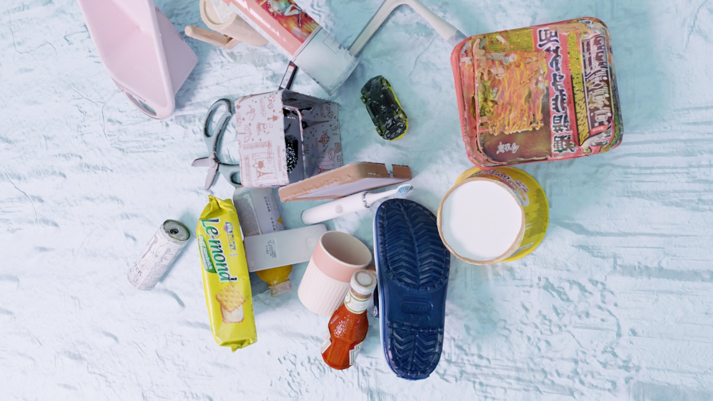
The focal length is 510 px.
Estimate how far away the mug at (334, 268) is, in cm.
78.5
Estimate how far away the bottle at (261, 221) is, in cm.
84.9
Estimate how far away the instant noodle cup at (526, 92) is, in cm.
63.2
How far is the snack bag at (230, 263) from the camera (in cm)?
81.7
